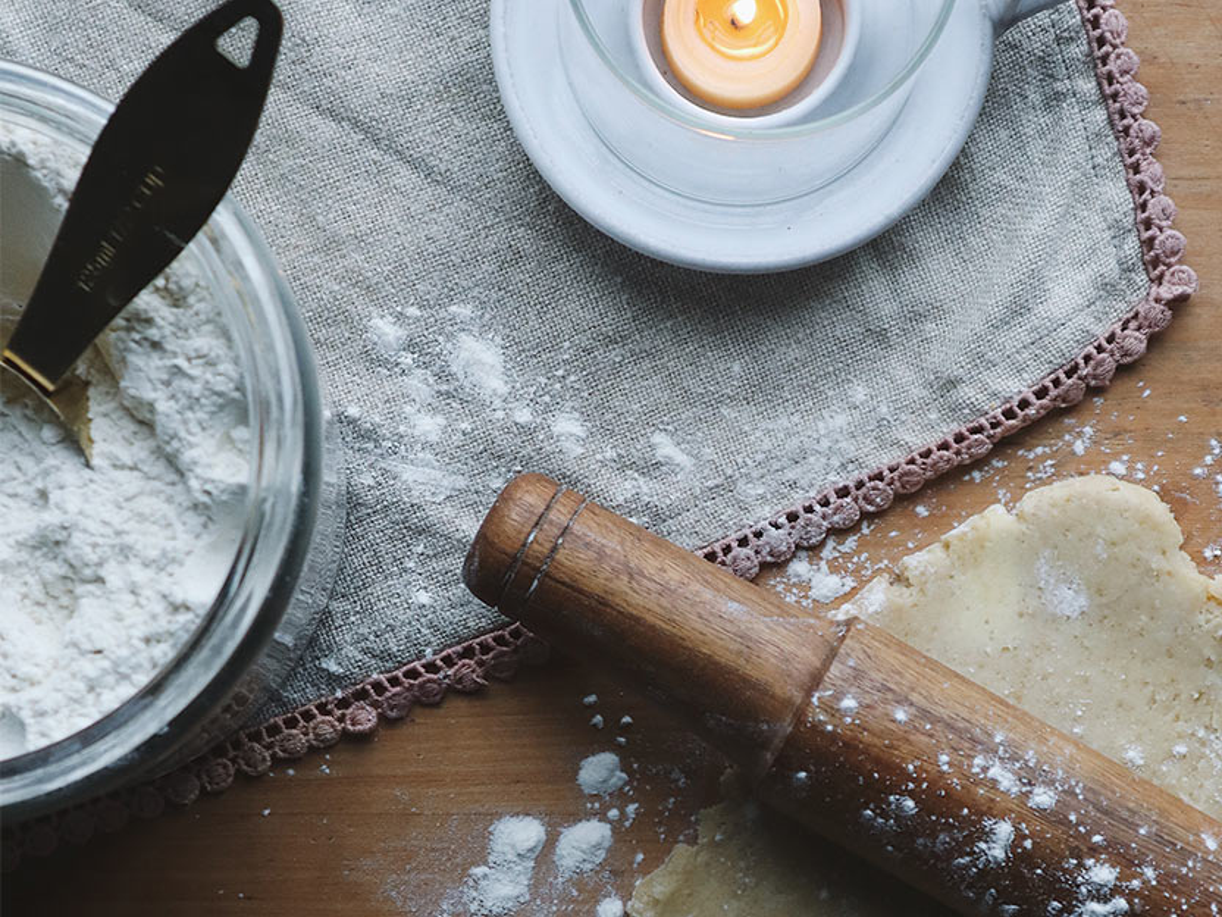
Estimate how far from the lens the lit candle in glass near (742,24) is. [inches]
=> That's 19.8 in.
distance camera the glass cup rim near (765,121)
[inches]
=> I'd estimate 19.7 in.
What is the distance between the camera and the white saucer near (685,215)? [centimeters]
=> Estimated at 51.0 cm.
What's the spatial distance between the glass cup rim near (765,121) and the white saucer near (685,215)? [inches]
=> Roughly 1.1 in in a straight line.
